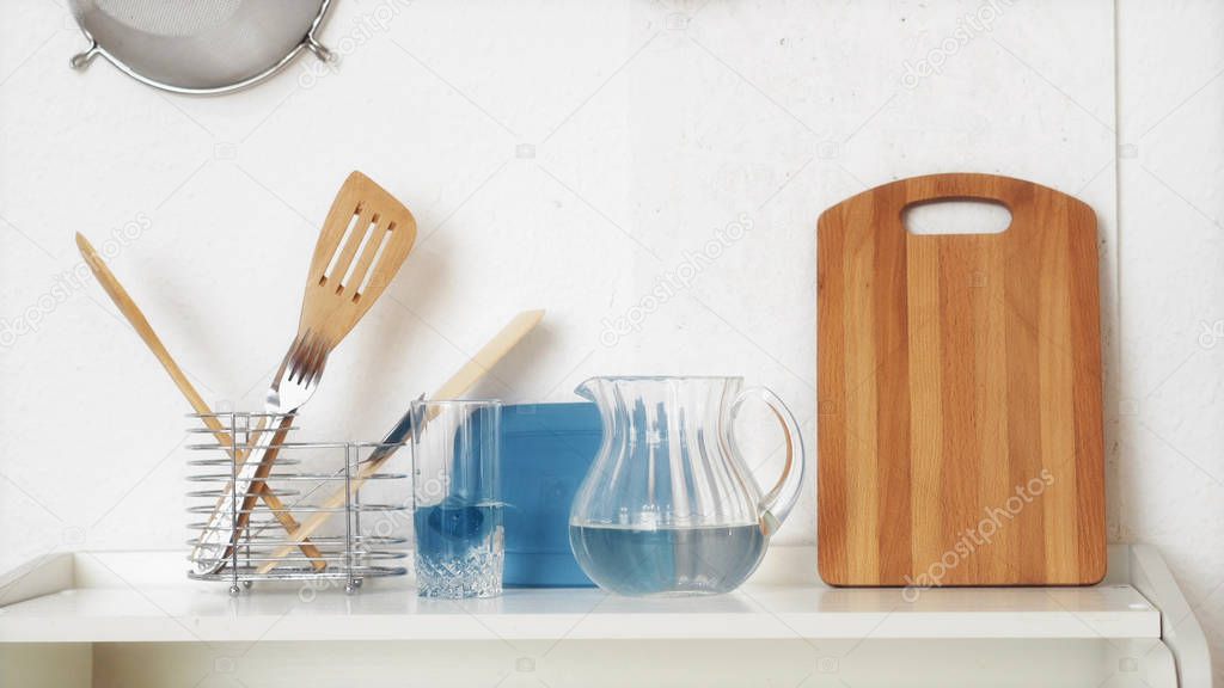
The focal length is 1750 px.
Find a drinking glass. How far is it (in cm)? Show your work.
Pixel: (457, 497)
Edge pixels: (457, 399), (459, 597)
Size in the image = sqrt((459 - 457)^2 + (597 - 399)^2) = 198 px
Actual size ≈ 14.5 cm
Depth = focal length * actual size / size in the image = 1750 * 14.5 / 198 = 128.2 cm
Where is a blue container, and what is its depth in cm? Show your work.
Pixel: (545, 489)
Edge pixels: (536, 587), (552, 405)
Size in the image = sqrt((552 - 536)^2 + (587 - 405)^2) = 183 px
Actual size ≈ 13.9 cm
Depth = focal length * actual size / size in the image = 1750 * 13.9 / 183 = 132.9 cm
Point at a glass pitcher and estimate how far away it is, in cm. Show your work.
Pixel: (677, 487)
Edge pixels: (643, 593), (711, 378)
Size in the image = sqrt((711 - 643)^2 + (593 - 378)^2) = 225 px
Actual size ≈ 16.2 cm
Depth = focal length * actual size / size in the image = 1750 * 16.2 / 225 = 126.0 cm
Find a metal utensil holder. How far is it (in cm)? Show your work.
Pixel: (303, 501)
Edge pixels: (188, 464), (405, 545)
Size in the image = sqrt((405 - 188)^2 + (545 - 464)^2) = 232 px
Actual size ≈ 18.0 cm
Depth = focal length * actual size / size in the image = 1750 * 18.0 / 232 = 135.8 cm
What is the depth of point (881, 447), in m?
1.319
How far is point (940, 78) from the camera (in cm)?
138.3
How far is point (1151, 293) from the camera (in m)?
1.357
